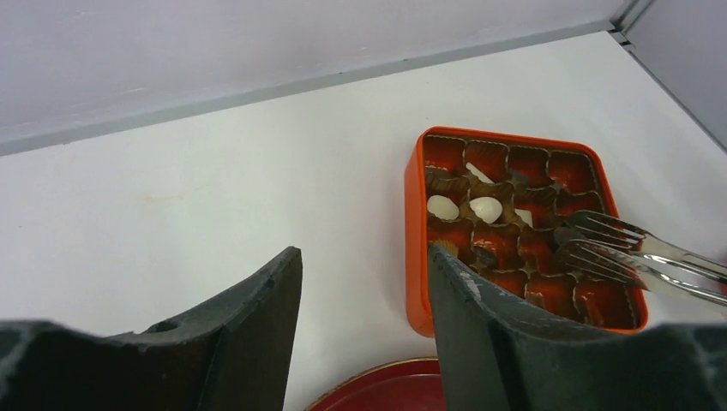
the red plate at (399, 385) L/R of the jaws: Right.
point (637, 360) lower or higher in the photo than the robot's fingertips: Lower.
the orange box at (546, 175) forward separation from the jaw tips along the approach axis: 0.17 m.
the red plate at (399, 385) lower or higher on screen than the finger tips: Lower.
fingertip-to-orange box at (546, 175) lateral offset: 0.18 m to the right.
